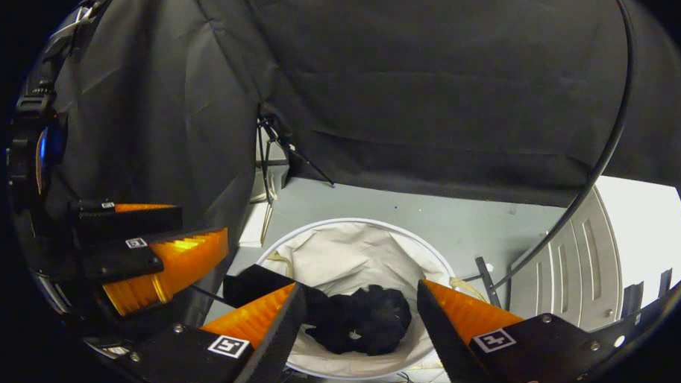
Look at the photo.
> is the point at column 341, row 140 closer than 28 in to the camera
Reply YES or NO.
NO
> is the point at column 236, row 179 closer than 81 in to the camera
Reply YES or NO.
YES
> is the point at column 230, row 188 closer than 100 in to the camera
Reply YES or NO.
YES
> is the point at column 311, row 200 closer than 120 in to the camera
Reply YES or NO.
YES
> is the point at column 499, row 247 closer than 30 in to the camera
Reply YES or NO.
NO
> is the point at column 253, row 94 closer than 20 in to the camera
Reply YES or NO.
NO
